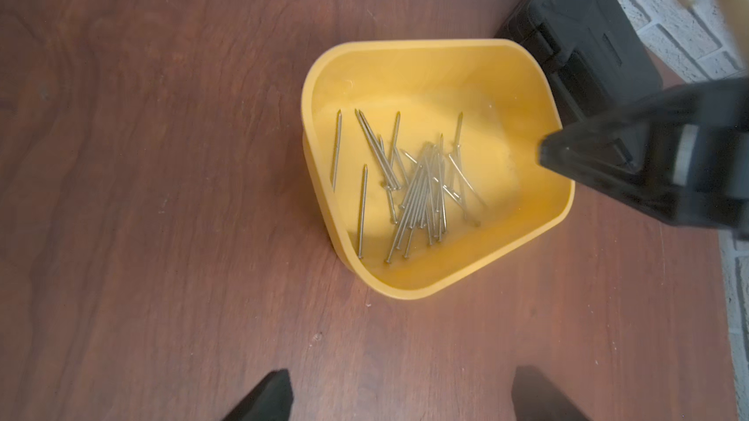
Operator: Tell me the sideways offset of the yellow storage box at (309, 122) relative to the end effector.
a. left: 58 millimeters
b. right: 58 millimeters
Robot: a
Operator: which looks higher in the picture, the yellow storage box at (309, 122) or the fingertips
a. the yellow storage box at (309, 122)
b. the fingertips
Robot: a
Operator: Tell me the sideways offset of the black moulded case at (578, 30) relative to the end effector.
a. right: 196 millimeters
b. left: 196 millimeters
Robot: a
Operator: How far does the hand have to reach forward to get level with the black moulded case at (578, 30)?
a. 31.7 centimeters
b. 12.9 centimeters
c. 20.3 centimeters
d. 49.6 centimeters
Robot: a
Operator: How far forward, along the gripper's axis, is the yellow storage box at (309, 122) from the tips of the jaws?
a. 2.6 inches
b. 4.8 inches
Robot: b
